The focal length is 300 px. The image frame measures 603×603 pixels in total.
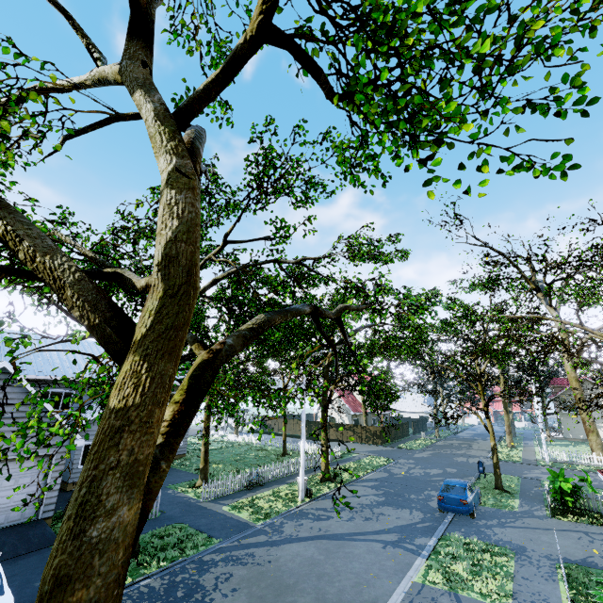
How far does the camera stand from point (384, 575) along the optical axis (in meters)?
10.5

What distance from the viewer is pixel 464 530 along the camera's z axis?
14.1m

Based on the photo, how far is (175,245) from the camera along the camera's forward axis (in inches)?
102

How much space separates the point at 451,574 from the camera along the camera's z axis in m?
10.5

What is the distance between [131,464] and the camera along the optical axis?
198cm

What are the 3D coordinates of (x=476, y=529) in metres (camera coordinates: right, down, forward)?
(8.29, 10.80, 14.30)

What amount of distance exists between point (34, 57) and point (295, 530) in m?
17.1

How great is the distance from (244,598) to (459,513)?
11.7 meters

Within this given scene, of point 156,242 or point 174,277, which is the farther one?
point 156,242

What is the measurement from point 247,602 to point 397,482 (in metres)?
16.1

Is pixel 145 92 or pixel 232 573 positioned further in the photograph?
pixel 232 573

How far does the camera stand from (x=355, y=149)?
223 inches

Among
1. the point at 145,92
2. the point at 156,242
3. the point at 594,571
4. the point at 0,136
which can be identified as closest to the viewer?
the point at 156,242

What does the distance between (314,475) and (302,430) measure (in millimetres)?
6758

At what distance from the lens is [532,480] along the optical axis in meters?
23.6

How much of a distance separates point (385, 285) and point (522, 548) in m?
13.4

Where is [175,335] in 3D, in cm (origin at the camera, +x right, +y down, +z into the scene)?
(-100, 27, 239)

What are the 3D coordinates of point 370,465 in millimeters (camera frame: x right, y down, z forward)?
(6169, 14647, 26859)

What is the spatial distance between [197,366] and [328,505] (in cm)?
1796

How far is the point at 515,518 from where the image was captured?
1555 cm

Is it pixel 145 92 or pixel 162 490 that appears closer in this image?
pixel 145 92

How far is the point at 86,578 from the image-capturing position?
1.69 meters

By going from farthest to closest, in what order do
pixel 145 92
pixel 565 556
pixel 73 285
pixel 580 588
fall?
pixel 565 556, pixel 580 588, pixel 145 92, pixel 73 285
